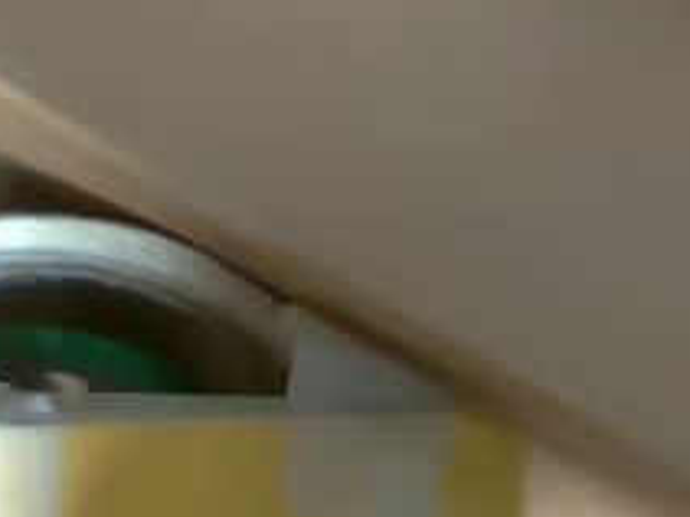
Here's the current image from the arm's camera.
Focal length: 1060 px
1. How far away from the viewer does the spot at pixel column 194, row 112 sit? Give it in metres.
0.110 metres, roughly.
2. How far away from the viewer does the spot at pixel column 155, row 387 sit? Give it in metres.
0.122 metres, roughly.
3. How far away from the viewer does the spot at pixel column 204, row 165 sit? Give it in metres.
0.106 metres, roughly.
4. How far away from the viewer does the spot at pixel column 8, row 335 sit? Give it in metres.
0.121 metres, roughly.
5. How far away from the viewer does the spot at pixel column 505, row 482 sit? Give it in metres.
0.115 metres, roughly.
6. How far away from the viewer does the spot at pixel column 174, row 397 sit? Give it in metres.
0.116 metres, roughly.
